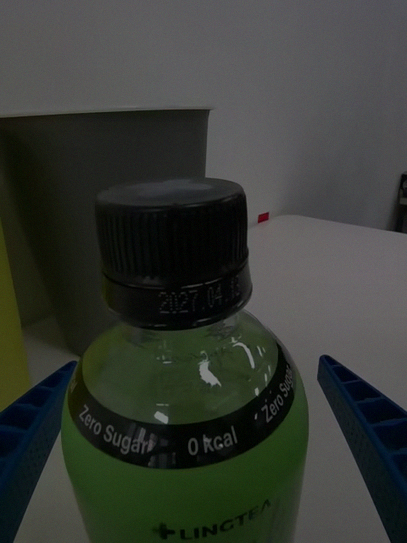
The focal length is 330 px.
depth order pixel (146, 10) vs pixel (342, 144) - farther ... pixel (342, 144)
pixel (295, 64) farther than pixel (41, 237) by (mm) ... 397
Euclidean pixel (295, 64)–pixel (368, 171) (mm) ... 582
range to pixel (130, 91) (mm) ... 432
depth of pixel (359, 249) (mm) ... 589
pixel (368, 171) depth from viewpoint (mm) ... 1119
